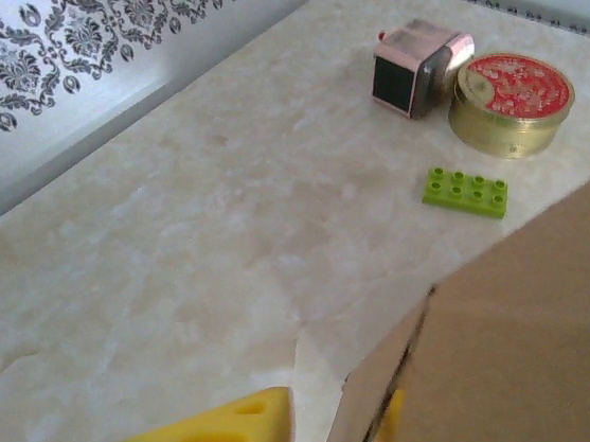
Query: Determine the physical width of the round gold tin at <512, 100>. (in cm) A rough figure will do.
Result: About 9 centimetres
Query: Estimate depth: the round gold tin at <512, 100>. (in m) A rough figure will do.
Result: About 0.34 metres
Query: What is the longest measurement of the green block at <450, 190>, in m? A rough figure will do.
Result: About 0.06 metres
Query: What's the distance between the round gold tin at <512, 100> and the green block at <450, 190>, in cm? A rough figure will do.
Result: About 10 centimetres
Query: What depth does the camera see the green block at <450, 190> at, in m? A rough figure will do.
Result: About 0.32 metres
